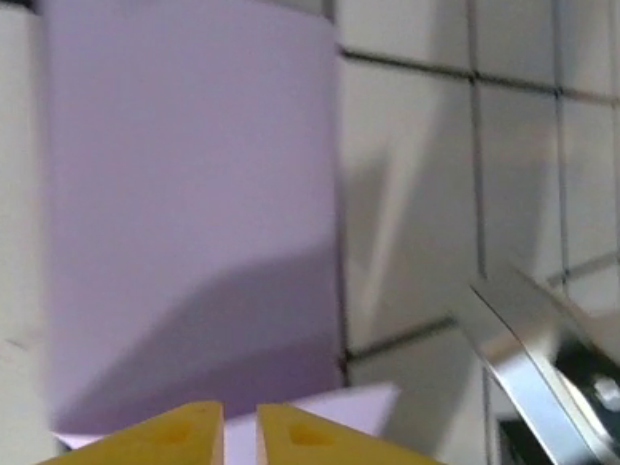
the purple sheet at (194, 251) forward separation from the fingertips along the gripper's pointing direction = 3 in
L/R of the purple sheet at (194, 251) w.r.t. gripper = left
